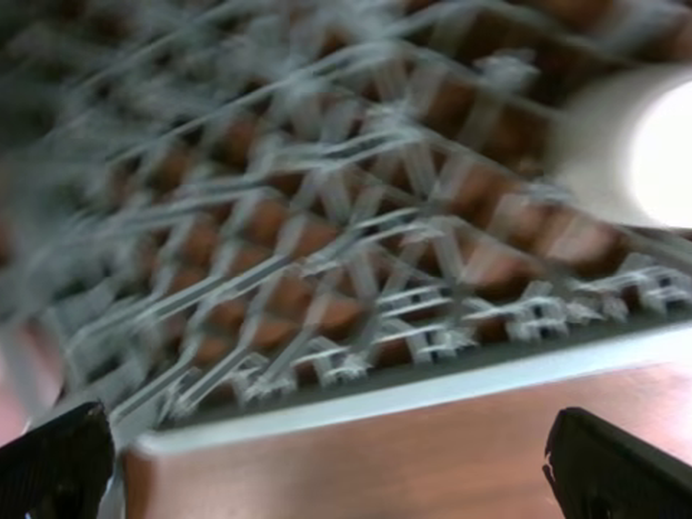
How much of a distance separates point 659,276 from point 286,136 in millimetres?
232

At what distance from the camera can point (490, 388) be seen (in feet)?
0.951

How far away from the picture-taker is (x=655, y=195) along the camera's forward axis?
175 mm

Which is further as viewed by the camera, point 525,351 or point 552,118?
point 525,351

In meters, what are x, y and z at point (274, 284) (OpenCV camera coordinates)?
(-0.050, 0.018, 0.328)

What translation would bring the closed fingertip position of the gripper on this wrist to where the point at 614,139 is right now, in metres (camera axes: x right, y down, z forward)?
(0.108, -0.082, 0.090)

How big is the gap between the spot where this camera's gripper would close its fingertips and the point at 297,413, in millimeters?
236

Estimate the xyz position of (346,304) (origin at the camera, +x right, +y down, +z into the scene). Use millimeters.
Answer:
(0, 31, 316)

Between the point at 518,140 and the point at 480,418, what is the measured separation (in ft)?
0.604

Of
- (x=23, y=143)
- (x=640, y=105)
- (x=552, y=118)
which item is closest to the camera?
(x=640, y=105)

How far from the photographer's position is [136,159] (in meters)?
0.329

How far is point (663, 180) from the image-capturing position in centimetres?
17.3

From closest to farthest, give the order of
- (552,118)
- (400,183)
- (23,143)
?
1. (552,118)
2. (400,183)
3. (23,143)

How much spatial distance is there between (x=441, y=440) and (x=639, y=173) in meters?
0.227

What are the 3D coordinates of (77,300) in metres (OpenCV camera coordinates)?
(-0.199, 0.030, 0.339)

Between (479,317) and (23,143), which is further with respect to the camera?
(23,143)

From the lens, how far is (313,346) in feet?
1.074

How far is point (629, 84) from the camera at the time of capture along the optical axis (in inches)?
8.70

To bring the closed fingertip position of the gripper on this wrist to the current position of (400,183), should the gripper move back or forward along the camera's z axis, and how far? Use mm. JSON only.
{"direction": "forward", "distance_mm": 192}

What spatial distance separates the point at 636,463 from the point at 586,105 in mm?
212

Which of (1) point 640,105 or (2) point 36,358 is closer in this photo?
(1) point 640,105

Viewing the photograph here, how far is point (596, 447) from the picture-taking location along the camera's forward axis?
8.1 cm

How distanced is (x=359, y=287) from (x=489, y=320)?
84mm

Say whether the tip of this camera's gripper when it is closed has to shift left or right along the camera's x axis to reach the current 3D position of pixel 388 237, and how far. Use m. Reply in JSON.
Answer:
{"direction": "right", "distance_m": 0.030}

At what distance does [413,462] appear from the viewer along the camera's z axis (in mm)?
341

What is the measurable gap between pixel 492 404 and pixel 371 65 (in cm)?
23.1

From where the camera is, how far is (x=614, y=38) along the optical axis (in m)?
0.246
